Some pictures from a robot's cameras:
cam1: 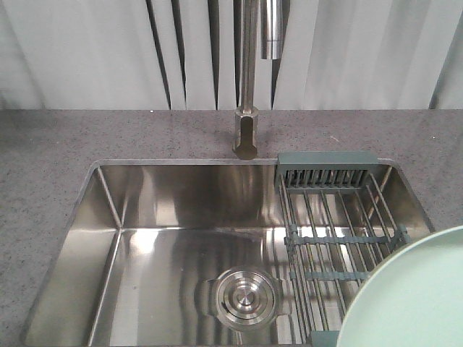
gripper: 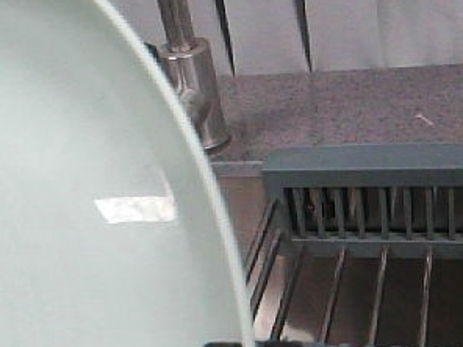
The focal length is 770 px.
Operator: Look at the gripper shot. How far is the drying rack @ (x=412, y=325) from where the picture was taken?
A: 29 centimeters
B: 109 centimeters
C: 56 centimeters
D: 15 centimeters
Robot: C
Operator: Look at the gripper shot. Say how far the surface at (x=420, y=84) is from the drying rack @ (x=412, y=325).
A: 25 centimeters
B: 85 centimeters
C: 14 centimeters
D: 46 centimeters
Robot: A
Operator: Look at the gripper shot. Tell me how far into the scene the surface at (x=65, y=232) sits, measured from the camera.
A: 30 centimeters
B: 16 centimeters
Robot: B
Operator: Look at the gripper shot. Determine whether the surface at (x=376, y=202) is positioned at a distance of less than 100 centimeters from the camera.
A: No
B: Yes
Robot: B
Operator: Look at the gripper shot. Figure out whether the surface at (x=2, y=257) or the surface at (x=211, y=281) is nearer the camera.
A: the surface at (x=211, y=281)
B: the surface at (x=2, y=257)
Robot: A
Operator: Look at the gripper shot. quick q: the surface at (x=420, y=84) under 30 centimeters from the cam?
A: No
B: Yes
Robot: A
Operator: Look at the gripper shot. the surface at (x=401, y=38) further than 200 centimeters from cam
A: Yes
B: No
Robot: B
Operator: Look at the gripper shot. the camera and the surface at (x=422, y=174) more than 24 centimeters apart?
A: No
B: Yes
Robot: B
